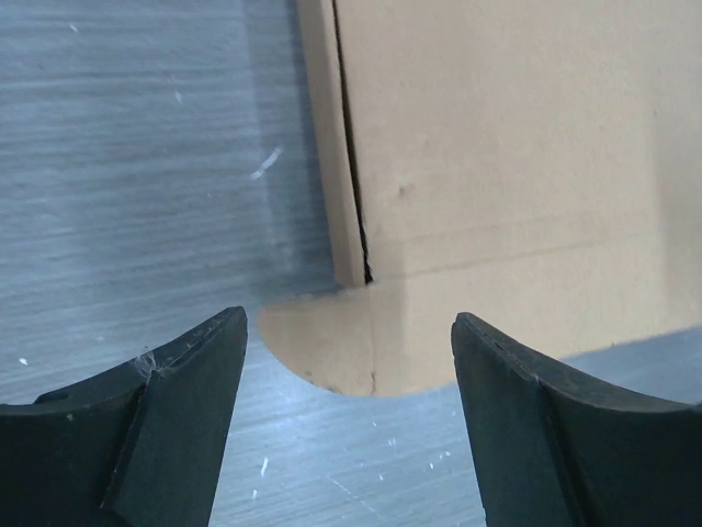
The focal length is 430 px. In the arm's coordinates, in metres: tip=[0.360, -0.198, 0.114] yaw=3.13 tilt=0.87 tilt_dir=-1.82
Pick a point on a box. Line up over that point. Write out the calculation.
Box: pixel (510, 153)
Where the gripper would land: (319, 298)
Gap right in the picture ≈ 0.089 m
Gap up in the picture ≈ 0.069 m
Picture right, in the arm's axes = (cos(yaw), sin(yaw)) = (cos(3.13), sin(3.13)) = (-1.000, 0.012)
Picture up, in the arm's axes = (-sin(yaw), cos(yaw)) = (-0.012, -1.000)
Move = gap right × picture right + gap up × picture up = 0.089 × (-1.000, 0.012) + 0.069 × (-0.012, -1.000) = (-0.090, -0.068) m
Target = tip + move = (0.360, -0.198) + (-0.090, -0.068) = (0.270, -0.266) m
Length of the move = √((-0.090)² + (-0.068)²) = 0.113 m
Lined up to begin with (within 0.02 m)? 0.113 ≥ 0.02, so no
